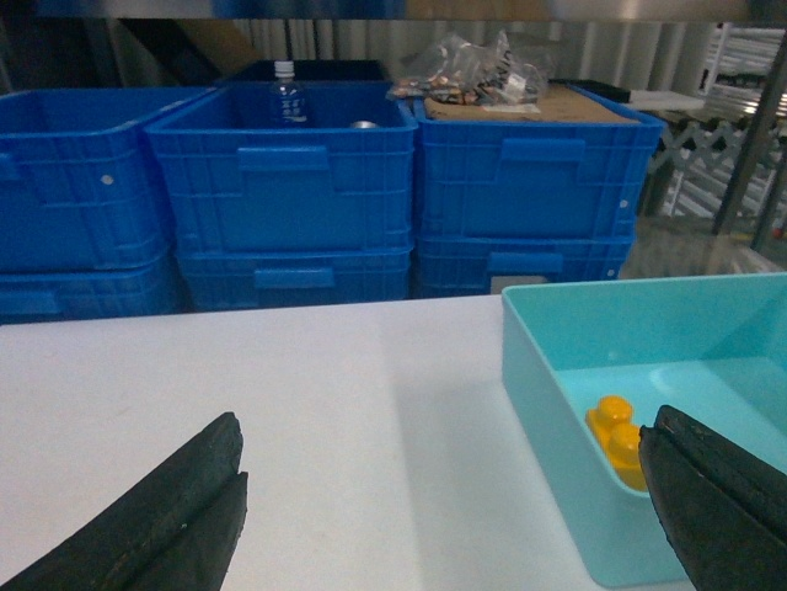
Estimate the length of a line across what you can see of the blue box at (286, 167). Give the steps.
Physical span ≈ 29.3 cm
Edges: (163, 171), (411, 164)
Span in pixels = √((411 − 163)² + (171 − 164)²) = 248 px
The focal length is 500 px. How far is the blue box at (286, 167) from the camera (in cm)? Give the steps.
Depth = focal length × physical span / span in pixels = 500 × 29.3 / 248 = 59.1 cm
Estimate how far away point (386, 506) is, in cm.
37.3
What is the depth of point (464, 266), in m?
0.718
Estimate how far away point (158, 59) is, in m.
1.268
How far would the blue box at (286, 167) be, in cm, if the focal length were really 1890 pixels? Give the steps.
Depth = focal length × physical span / span in pixels = 1890 × 29.3 / 248 = 223.3 cm
